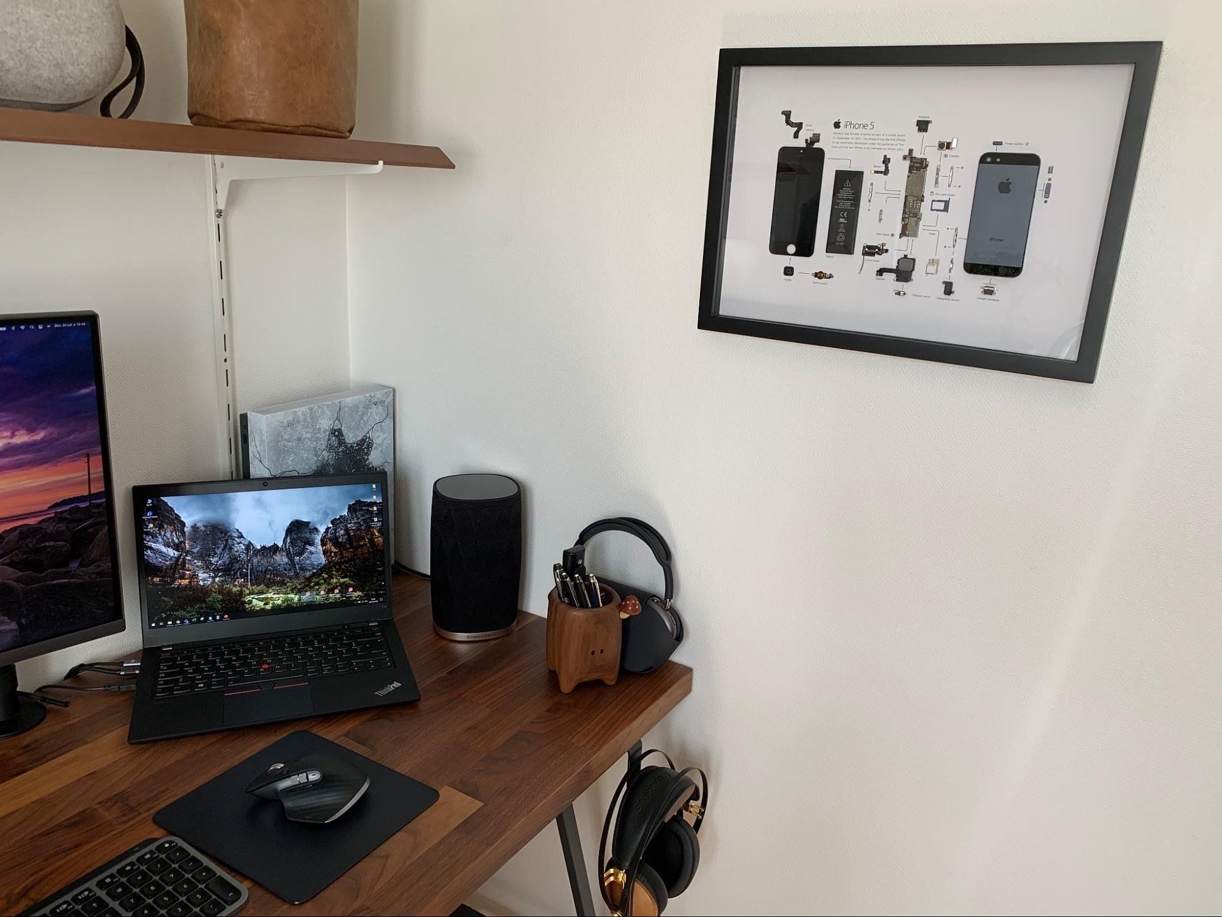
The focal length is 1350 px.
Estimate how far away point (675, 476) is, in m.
1.655
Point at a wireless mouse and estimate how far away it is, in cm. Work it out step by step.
Pixel: (312, 787)
Endpoints: (247, 786), (367, 788)
Apparent size = √((367 − 247)² + (788 − 786)²) = 120 px
Real size ≈ 12.1 cm
Distance = focal length × real size ÷ apparent size = 1350 × 12.1 ÷ 120 = 136.1 cm
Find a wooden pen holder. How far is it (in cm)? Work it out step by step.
Pixel: (584, 640)
Endpoints: (576, 686), (601, 585)
Apparent size = √((601 − 576)² + (686 − 585)²) = 104 px
Real size ≈ 12.2 cm
Distance = focal length × real size ÷ apparent size = 1350 × 12.2 ÷ 104 = 158.4 cm
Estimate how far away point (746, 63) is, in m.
1.485
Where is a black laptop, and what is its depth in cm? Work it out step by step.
Pixel: (264, 604)
Endpoints: (142, 660), (389, 548)
Apparent size = √((389 − 142)² + (660 − 548)²) = 271 px
Real size ≈ 32.4 cm
Distance = focal length × real size ÷ apparent size = 1350 × 32.4 ÷ 271 = 161.4 cm
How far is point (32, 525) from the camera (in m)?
1.409
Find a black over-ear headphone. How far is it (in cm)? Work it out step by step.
Pixel: (655, 610)
Endpoints: (614, 518), (662, 661)
Apparent size = √((662 − 614)² + (661 − 518)²) = 151 px
Real size ≈ 18.3 cm
Distance = focal length × real size ÷ apparent size = 1350 × 18.3 ÷ 151 = 163.6 cm
